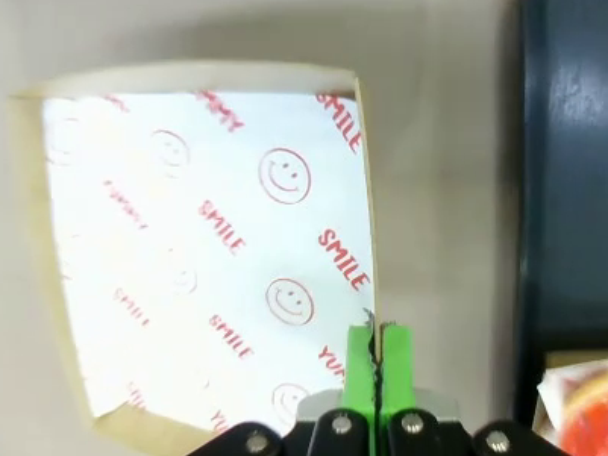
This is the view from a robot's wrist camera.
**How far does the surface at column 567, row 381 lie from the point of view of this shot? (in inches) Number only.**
10.4

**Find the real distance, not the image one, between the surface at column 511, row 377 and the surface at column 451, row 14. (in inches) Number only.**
8.3

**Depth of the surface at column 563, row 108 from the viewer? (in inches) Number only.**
9.5

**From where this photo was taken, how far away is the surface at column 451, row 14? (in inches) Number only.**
9.5

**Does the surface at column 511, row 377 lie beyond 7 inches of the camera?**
yep

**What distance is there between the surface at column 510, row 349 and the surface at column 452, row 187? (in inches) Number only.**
4.2

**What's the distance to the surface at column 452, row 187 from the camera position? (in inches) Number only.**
10.7

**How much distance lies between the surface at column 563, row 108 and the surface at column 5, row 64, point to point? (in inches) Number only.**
12.4

